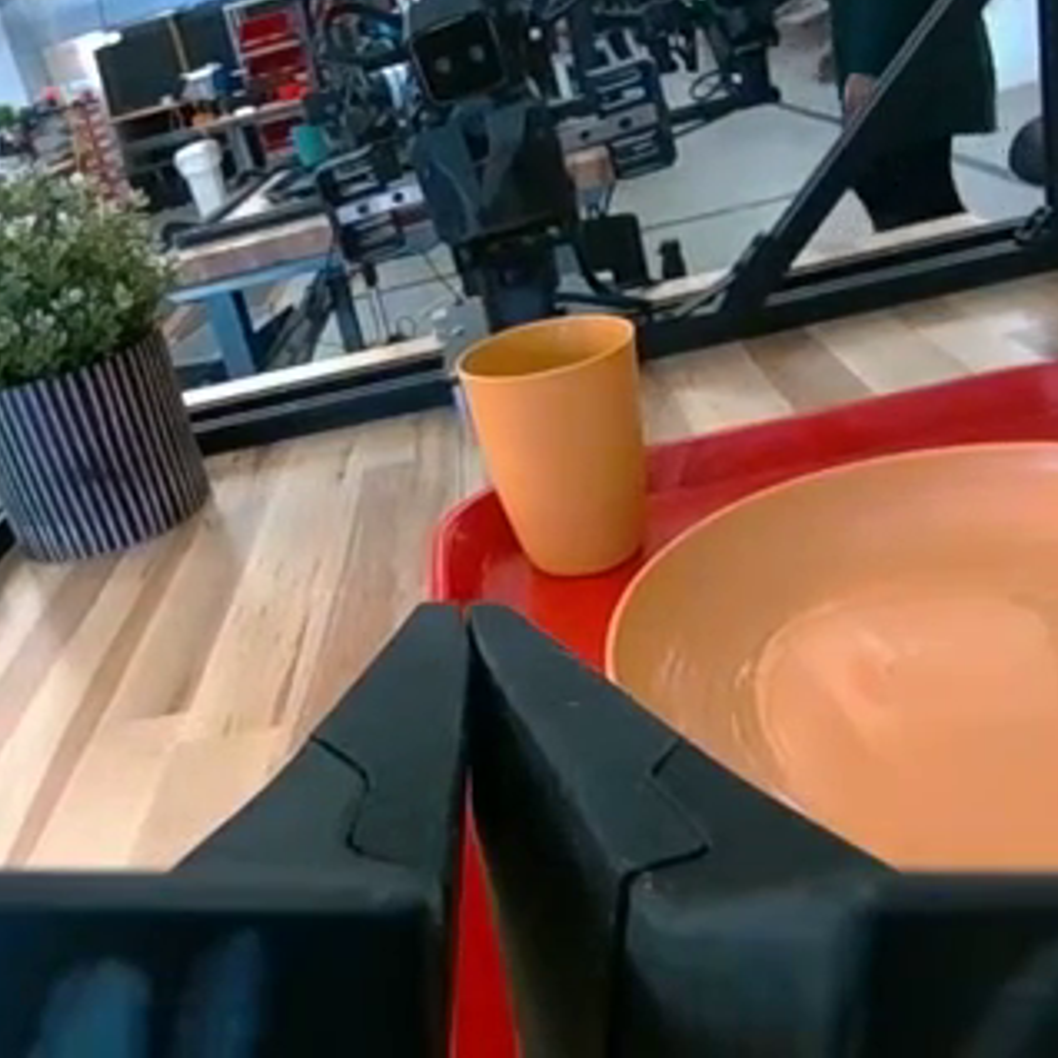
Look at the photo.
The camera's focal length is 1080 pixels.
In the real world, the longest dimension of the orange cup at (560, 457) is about 4.5 in.
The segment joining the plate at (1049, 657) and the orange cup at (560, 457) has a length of 7.5 in.
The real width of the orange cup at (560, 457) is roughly 2.7 in.
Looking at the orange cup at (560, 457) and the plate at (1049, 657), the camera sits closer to the plate.
